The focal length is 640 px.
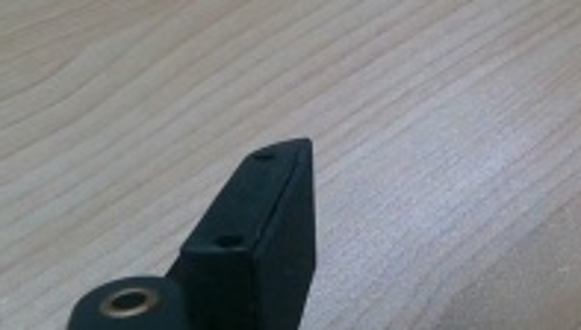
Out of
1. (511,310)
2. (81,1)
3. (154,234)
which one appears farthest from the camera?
(81,1)

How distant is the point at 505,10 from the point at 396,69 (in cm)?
4.0

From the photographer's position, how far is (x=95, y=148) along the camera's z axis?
0.552 ft

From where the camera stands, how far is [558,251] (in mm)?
134

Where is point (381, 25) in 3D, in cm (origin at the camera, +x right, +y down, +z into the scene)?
(2.7, -4.0, 18.2)

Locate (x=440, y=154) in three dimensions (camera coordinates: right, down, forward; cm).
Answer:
(3.7, -0.3, 15.3)

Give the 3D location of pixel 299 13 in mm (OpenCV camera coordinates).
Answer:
(3, -45, 188)

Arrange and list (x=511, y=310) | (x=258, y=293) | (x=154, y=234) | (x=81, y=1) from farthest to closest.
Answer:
(x=81, y=1) > (x=154, y=234) > (x=511, y=310) > (x=258, y=293)

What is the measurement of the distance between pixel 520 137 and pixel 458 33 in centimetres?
3.9

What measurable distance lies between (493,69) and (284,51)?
0.191 feet

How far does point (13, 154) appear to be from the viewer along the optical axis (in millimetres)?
170

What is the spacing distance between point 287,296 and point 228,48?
4.44 inches

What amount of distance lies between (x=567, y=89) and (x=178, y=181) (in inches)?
4.02

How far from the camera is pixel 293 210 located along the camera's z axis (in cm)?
8.7

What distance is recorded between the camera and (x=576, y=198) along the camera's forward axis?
0.141 metres

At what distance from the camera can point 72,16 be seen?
198mm

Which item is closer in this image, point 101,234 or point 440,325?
point 440,325

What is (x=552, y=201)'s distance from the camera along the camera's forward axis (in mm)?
142

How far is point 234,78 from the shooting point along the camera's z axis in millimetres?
176

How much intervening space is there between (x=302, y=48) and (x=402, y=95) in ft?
0.108

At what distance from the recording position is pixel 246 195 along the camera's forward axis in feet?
0.277

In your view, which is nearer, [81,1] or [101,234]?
[101,234]
